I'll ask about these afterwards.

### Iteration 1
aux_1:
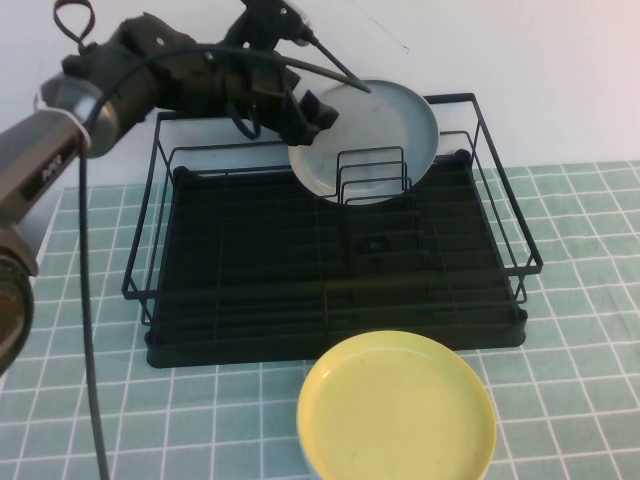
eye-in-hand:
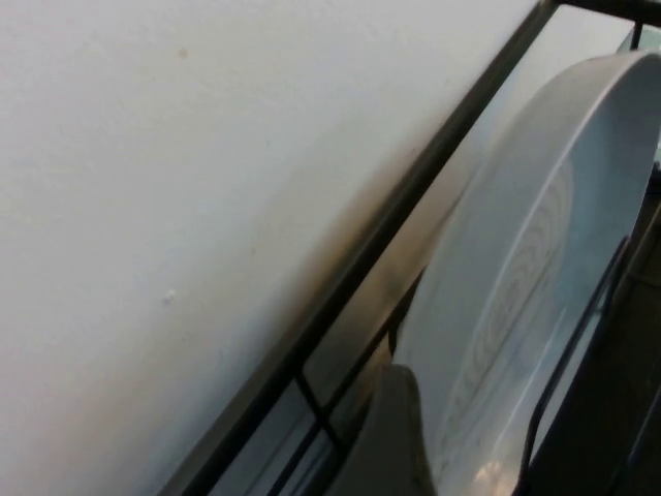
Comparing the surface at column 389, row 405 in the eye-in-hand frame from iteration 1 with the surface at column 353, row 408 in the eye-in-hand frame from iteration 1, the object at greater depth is the surface at column 353, row 408 in the eye-in-hand frame from iteration 1.

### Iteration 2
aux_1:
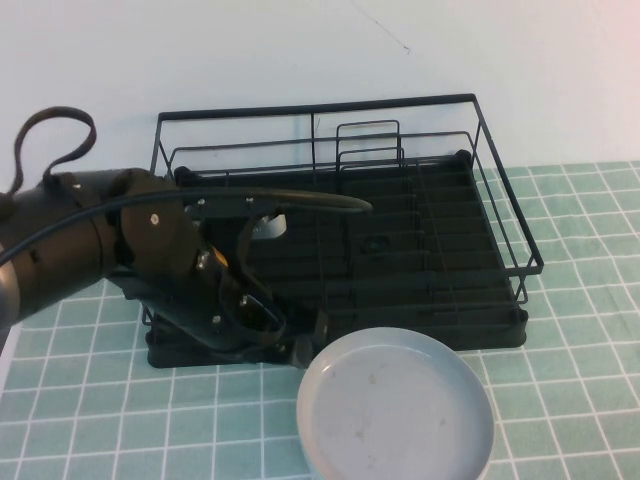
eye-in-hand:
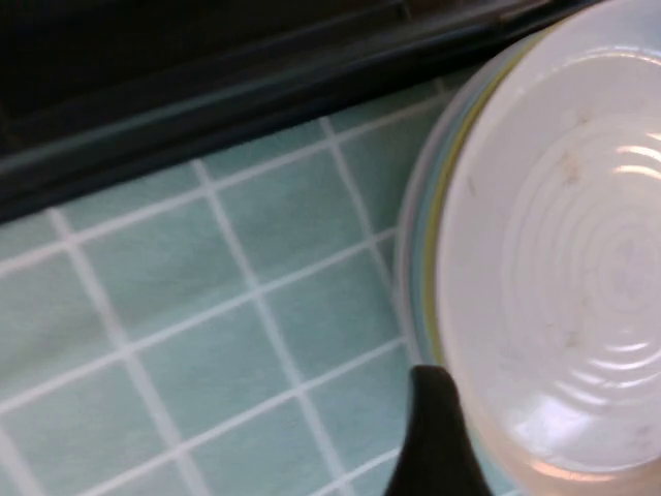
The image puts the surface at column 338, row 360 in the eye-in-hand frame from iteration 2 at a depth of 26 cm.
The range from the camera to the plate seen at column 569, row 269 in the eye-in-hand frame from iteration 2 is 26 cm.
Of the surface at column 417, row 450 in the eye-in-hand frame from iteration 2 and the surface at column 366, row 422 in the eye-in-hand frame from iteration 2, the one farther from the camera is the surface at column 366, row 422 in the eye-in-hand frame from iteration 2.
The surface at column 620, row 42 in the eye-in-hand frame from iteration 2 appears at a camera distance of 25 cm.
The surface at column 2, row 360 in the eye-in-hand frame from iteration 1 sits 11 cm from the camera.
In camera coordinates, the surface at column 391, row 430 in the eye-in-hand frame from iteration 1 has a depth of 9 cm.
